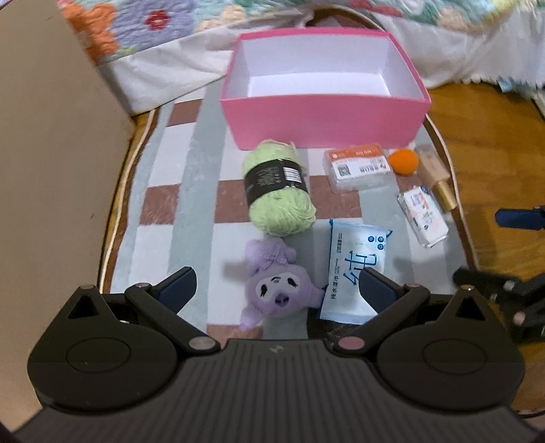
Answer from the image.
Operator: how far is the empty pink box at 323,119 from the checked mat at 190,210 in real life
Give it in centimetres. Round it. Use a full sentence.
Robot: A straight line from the checked mat at 190,210 to the empty pink box at 323,119 would be 23 centimetres long.
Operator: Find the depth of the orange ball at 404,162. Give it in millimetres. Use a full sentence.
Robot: The estimated depth of the orange ball at 404,162 from the camera is 323 millimetres.
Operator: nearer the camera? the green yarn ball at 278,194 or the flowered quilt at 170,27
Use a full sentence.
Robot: Between the flowered quilt at 170,27 and the green yarn ball at 278,194, the nearer to the camera turns out to be the green yarn ball.
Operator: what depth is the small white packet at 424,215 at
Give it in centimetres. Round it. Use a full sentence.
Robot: Seen from the camera, the small white packet at 424,215 lies at a depth of 30 centimetres.
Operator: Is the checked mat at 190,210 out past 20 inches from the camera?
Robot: No.
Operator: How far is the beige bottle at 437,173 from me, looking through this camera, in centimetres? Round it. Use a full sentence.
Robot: The beige bottle at 437,173 sits 31 centimetres from the camera.
